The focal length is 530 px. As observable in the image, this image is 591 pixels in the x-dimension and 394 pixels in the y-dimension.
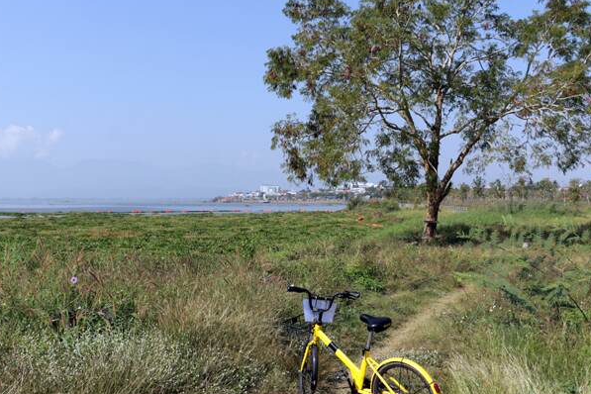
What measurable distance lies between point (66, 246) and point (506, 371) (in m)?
15.1

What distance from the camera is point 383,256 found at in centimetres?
1432

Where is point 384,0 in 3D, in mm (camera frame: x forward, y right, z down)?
(19164, 3174, -7002)

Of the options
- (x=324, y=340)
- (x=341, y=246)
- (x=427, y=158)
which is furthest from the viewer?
(x=427, y=158)

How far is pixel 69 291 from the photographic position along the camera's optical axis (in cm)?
682

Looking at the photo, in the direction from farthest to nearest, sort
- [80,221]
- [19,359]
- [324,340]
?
1. [80,221]
2. [324,340]
3. [19,359]

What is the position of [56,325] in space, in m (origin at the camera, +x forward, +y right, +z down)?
(6.27, -2.84, 1.53)

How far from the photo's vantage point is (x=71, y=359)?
4729 millimetres

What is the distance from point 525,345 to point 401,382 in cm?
150

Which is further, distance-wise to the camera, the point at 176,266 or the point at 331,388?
the point at 176,266

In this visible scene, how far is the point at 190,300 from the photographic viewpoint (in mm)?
6945

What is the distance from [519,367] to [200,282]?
5.30m

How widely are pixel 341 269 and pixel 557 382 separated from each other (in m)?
8.07

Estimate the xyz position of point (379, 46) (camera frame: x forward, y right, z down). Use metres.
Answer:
(18.44, 2.89, -5.18)

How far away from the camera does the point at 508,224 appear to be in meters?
10.7

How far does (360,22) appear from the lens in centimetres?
1824

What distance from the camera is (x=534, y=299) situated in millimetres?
7504

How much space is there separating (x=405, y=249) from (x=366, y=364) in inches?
439

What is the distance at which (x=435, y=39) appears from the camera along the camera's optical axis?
19623 mm

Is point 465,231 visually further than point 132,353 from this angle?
Yes

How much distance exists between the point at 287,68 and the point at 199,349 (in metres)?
15.5

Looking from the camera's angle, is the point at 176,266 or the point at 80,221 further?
the point at 80,221

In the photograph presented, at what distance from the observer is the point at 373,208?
59571 mm
